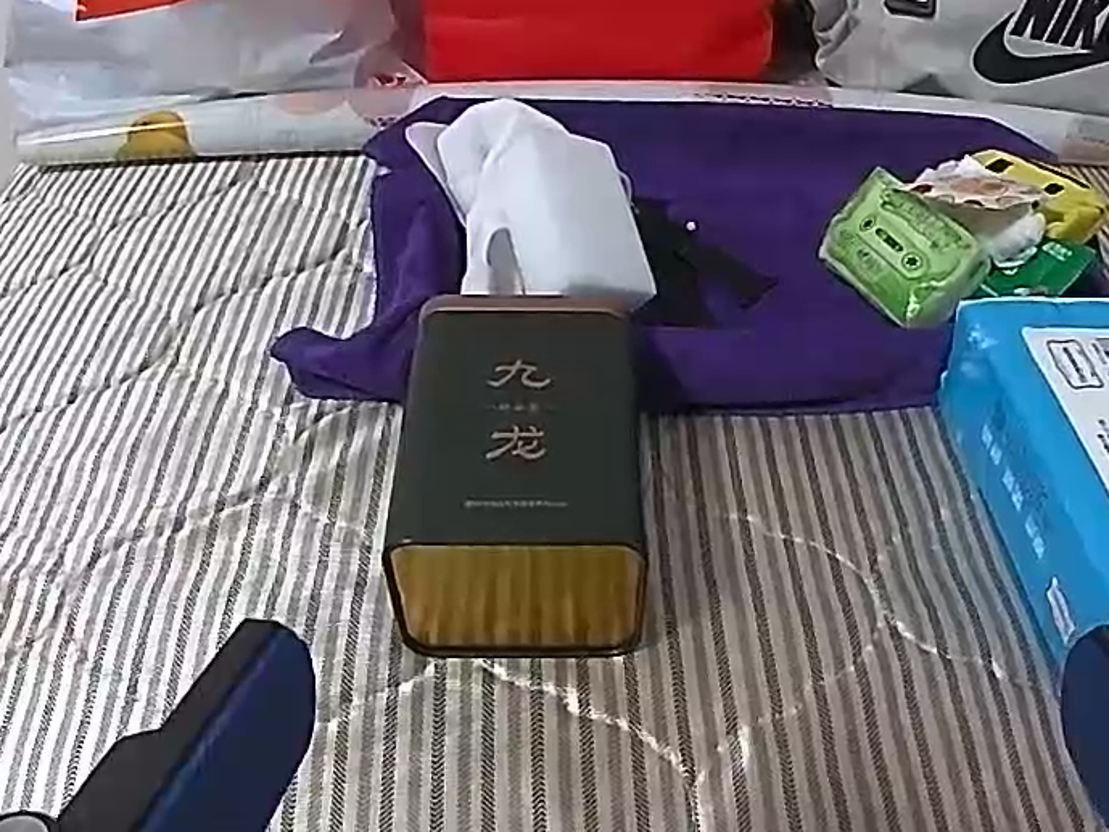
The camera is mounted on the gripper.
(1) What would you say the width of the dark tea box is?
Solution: 0.077 m
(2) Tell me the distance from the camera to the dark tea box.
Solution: 0.286 m
